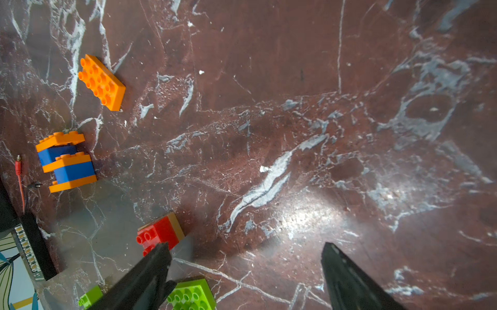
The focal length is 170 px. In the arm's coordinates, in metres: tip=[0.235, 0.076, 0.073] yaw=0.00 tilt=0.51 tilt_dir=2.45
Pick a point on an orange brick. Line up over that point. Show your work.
Orange brick: pixel (107, 88)
Where the gripper would land: (275, 203)
Error right in the image ≈ -0.189 m
Error up in the image ≈ 0.102 m
Image right, in the arm's axes = (cos(yaw), sin(yaw)) = (cos(0.00), sin(0.00)) = (1.000, 0.000)
Image up, in the arm's axes = (-sin(yaw), cos(yaw)) = (0.000, 1.000)
Move = error right × image right + error up × image up = -0.189 × (1.000, 0.000) + 0.102 × (0.000, 1.000) = (-0.189, 0.102) m
Target = tip + move = (0.235, 0.076) + (-0.189, 0.102) = (0.046, 0.178) m
Length of the move = √((-0.189)² + 0.102²) = 0.215 m
Already lined up (within 0.02 m)? 0.215 ≥ 0.02, so no
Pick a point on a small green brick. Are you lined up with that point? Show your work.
Small green brick: pixel (190, 296)
Where the gripper would land: (275, 203)
Error right in the image ≈ -0.096 m
Error up in the image ≈ -0.122 m
Image right, in the arm's axes = (cos(yaw), sin(yaw)) = (cos(0.00), sin(0.00)) = (1.000, 0.000)
Image up, in the arm's axes = (-sin(yaw), cos(yaw)) = (0.000, 1.000)
Move = error right × image right + error up × image up = -0.096 × (1.000, 0.000) + (-0.122) × (0.000, 1.000) = (-0.096, -0.122) m
Target = tip + move = (0.235, 0.076) + (-0.096, -0.122) = (0.139, -0.046) m
Length of the move = √((-0.096)² + (-0.122)²) = 0.155 m
Lined up (within 0.02 m)? 0.155 ≥ 0.02, so no
